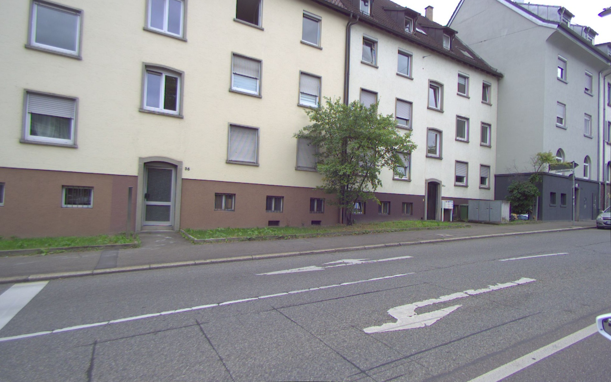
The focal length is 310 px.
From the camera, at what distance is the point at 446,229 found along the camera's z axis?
14.0 m

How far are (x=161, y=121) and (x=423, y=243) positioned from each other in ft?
34.2

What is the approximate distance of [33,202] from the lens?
32.9ft

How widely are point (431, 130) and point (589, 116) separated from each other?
15.0 m

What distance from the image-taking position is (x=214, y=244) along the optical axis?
358 inches

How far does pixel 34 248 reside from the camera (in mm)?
7685

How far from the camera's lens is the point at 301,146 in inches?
591

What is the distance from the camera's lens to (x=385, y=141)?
14113mm

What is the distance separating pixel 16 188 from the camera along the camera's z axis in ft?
32.1

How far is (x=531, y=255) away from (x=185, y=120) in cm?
1222

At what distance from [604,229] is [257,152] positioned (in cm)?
1730

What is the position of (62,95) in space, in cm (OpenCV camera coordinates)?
(-811, -311, 1037)

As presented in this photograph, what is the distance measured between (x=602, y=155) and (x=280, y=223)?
28.2 meters

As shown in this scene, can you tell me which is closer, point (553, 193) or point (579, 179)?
point (553, 193)

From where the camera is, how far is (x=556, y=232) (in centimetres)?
1404

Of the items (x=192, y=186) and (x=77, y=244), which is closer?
(x=77, y=244)

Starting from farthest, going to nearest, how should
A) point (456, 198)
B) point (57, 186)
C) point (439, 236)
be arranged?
point (456, 198)
point (439, 236)
point (57, 186)

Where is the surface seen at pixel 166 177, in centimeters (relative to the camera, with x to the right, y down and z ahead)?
(-550, -59, 1223)

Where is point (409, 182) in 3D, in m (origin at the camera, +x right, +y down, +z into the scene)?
(6.06, -0.63, 18.61)

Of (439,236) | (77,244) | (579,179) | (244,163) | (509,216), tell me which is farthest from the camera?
(579,179)

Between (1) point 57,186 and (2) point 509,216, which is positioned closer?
(1) point 57,186

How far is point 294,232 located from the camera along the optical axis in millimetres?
11265

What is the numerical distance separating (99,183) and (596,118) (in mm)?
34035
